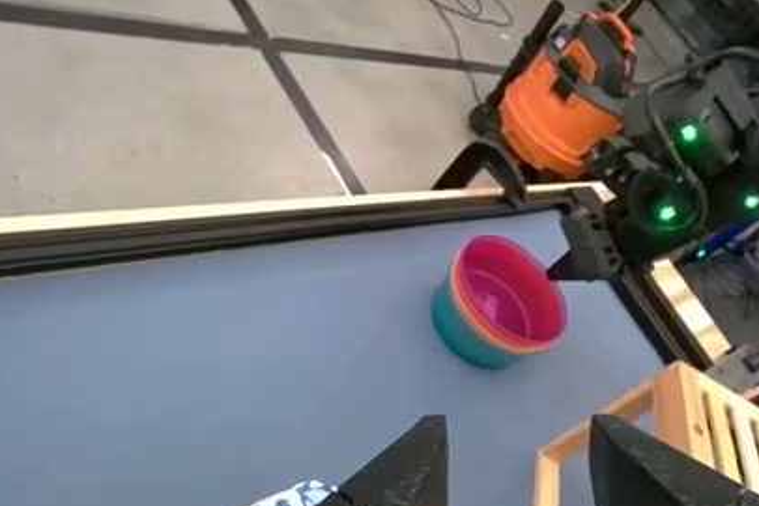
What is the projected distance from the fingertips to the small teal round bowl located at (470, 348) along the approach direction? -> 0.423 m
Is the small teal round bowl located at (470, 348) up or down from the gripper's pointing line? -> down
